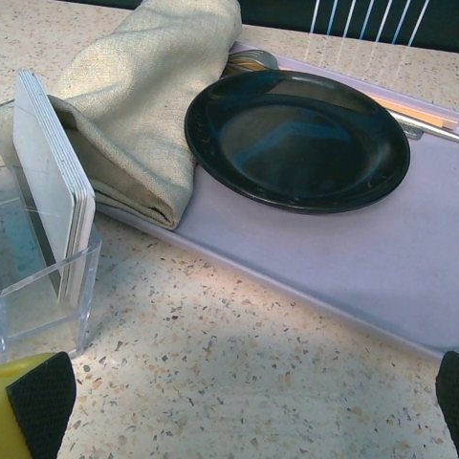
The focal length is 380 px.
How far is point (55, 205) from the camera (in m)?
0.13
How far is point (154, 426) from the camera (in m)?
0.15
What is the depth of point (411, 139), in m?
0.29
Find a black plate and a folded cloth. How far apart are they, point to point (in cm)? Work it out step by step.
Black plate: at (296, 144), depth ≈ 25.8 cm
Folded cloth: at (143, 96), depth ≈ 24.6 cm
Offset in the image plane ≈ 10.6 cm
Depth offset = 25.8 - 24.6 = 1.2 cm
Total distance = √(offset in the image plane² + depth offset²) = √(10.6² + 1.2²) = 10.7 cm
